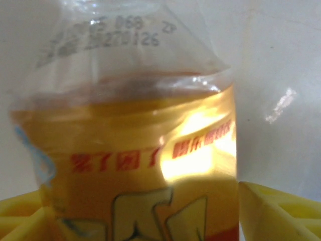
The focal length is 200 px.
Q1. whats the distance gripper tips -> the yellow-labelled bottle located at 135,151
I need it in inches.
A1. 1.9

